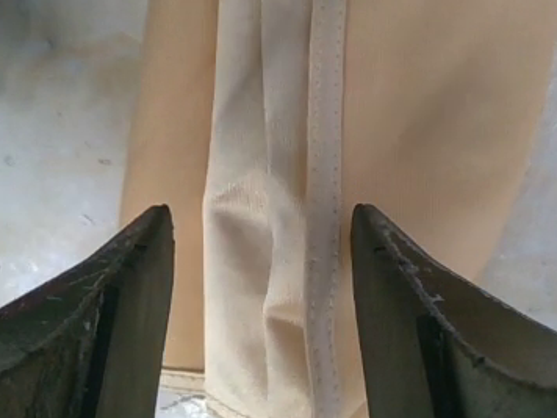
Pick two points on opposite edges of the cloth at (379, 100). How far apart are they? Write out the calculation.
Real span ≈ 9.5 cm
Opposite edges: (142, 69), (536, 121)
Span in pixels = √((536 − 142)² + (121 − 69)²) = 397 px
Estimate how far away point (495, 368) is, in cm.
6.5
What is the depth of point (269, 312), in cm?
16.3
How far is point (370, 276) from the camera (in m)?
0.123
